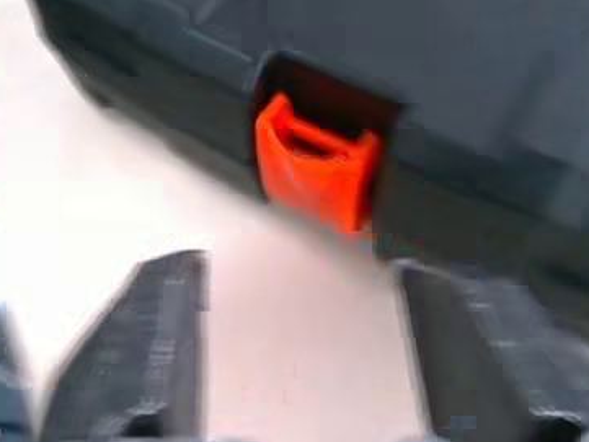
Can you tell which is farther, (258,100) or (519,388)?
(258,100)

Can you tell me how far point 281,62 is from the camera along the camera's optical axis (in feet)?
0.515

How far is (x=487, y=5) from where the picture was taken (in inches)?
6.25

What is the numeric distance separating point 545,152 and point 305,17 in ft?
0.216

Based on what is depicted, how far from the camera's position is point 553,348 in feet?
0.247

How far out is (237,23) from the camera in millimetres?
163

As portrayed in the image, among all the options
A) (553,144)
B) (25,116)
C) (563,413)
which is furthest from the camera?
(25,116)

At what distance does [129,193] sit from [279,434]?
0.097 metres

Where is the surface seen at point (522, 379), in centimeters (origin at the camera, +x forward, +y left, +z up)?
(7.1, -2.5, -1.7)

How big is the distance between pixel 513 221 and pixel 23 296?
0.147 m

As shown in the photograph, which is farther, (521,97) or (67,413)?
(521,97)

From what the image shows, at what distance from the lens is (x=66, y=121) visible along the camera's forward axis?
0.238 meters

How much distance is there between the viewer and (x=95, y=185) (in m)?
0.221

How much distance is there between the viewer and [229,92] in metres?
0.160

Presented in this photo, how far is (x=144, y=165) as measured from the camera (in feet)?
0.736

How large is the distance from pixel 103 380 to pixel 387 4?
0.405ft

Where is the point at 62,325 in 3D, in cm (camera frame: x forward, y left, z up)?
(19.3, 7.1, -3.2)

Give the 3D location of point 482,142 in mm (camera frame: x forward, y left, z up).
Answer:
(138, -39, 16)

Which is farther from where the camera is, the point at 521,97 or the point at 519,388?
the point at 521,97

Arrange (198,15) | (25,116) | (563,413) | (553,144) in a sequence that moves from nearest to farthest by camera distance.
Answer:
(563,413)
(553,144)
(198,15)
(25,116)

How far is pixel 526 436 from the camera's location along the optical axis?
68mm

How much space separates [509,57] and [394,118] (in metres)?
0.030
